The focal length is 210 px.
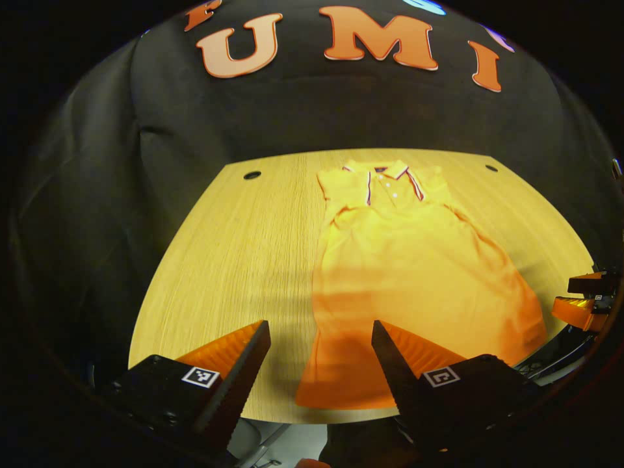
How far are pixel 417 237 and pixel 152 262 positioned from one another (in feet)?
2.808

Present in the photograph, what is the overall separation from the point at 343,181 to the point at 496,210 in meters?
0.310

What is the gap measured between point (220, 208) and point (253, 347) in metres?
0.349

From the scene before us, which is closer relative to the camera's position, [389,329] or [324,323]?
[389,329]

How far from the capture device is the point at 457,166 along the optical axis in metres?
0.424

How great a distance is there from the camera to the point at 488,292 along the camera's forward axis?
0.173m

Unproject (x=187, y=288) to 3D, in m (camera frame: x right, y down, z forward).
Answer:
(-0.173, 0.085, 0.242)

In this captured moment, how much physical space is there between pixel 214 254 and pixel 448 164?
0.580 m

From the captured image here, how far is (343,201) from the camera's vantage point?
326 millimetres

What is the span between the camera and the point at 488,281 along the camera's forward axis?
0.603ft

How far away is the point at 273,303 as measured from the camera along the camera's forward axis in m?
0.215

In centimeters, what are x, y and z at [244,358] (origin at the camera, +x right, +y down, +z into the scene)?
(-3.6, 7.4, 8.7)

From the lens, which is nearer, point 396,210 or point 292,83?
point 396,210

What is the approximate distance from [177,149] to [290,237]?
0.615 m

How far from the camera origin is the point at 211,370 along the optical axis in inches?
2.77

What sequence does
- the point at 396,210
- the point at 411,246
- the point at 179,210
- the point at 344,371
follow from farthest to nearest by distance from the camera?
the point at 179,210, the point at 396,210, the point at 411,246, the point at 344,371

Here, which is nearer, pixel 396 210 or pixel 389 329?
pixel 389 329

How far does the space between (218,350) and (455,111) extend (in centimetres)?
80.8

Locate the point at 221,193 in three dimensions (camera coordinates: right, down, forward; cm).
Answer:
(-20.9, -10.7, 44.3)

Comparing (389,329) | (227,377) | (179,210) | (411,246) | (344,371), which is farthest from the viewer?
(179,210)

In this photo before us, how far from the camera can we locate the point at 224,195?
42.8 centimetres

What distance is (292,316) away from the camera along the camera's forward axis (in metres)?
0.200

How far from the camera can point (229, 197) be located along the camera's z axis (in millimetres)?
420
